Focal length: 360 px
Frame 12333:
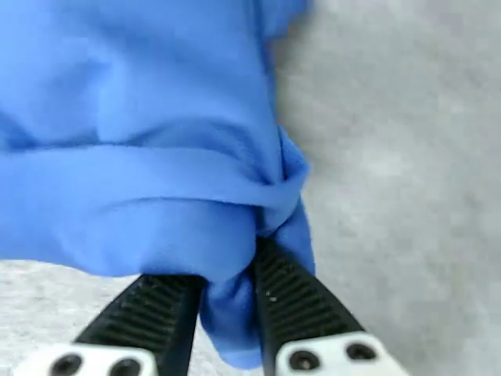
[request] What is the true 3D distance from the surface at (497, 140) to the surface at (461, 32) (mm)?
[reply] Around 66 millimetres, point to point.
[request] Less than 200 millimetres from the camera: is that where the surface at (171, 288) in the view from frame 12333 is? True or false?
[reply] True
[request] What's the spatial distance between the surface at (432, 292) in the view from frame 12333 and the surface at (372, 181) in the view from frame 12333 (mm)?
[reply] Roughly 94 millimetres in a straight line.
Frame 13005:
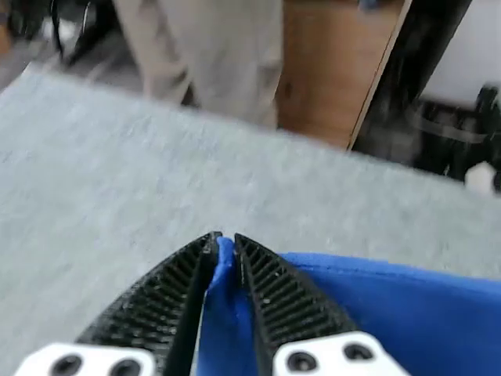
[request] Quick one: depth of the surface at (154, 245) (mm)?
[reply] The depth is 360 millimetres.
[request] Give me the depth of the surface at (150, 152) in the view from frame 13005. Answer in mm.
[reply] The depth is 446 millimetres.
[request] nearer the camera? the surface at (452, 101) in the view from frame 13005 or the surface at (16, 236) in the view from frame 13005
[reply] The surface at (16, 236) in the view from frame 13005, I think.
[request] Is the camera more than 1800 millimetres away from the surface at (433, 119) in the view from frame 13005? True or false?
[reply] False
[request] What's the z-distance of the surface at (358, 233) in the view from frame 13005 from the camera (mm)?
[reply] 361 millimetres from the camera.
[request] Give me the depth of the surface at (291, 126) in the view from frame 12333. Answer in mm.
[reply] The surface at (291, 126) in the view from frame 12333 sits about 201 millimetres away.
